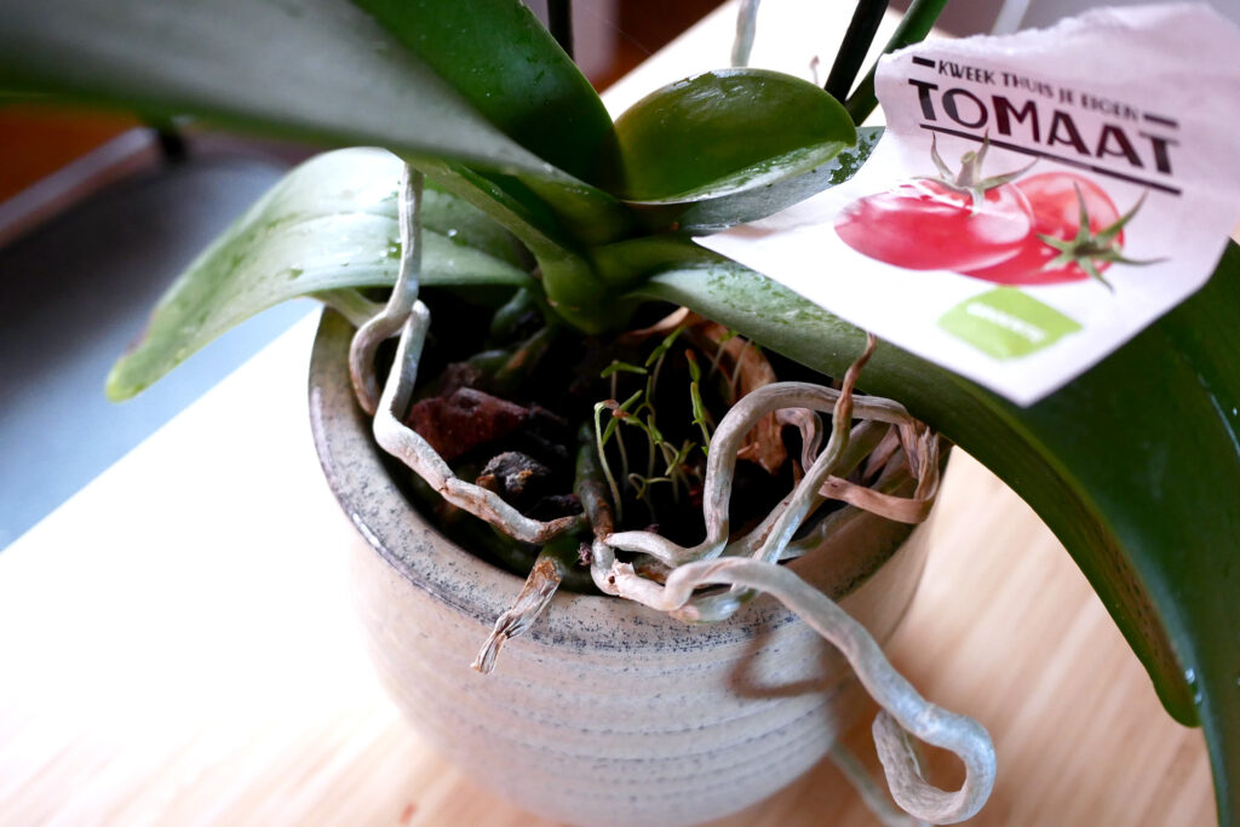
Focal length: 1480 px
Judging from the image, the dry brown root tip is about 2.7 cm long.
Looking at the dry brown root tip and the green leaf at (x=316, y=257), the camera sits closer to the dry brown root tip.
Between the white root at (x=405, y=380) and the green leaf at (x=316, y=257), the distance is 3.7 cm.
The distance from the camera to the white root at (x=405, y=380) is 32.7 cm.
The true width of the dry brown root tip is 0.5 cm.
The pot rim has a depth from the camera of 30.3 cm.
